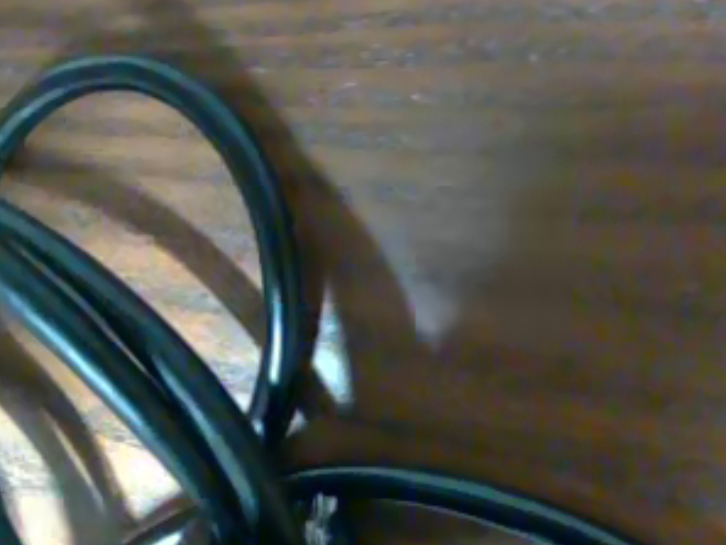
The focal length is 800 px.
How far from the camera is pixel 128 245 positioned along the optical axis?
3.96 inches

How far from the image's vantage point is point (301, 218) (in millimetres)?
91

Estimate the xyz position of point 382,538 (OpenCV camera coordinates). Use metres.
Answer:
(0.002, 0.031, 0.093)

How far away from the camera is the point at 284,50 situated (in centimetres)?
8.9

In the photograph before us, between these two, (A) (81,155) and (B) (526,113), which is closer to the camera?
(B) (526,113)

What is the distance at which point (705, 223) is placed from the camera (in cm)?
7.7

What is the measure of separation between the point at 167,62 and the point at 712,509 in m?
0.076

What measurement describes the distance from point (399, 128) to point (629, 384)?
34mm

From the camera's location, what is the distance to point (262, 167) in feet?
0.294

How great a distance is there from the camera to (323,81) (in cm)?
8.8

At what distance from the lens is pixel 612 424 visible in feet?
0.269

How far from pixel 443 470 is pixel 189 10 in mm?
60

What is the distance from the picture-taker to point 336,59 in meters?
0.087

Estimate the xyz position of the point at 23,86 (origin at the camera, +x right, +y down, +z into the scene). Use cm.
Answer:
(-4.6, -2.5, 10.2)

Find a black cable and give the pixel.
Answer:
[40, 262]

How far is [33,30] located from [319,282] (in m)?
0.051
